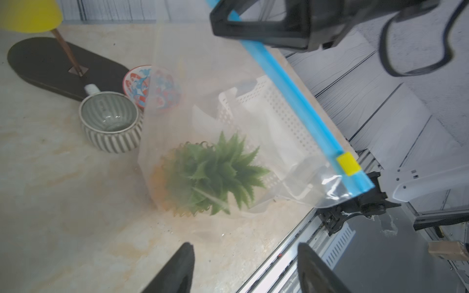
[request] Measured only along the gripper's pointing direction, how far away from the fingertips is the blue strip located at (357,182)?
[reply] Around 0.057 metres.
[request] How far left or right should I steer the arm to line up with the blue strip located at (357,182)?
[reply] 0.103 metres to the right.
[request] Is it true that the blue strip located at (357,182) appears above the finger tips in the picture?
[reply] Yes.
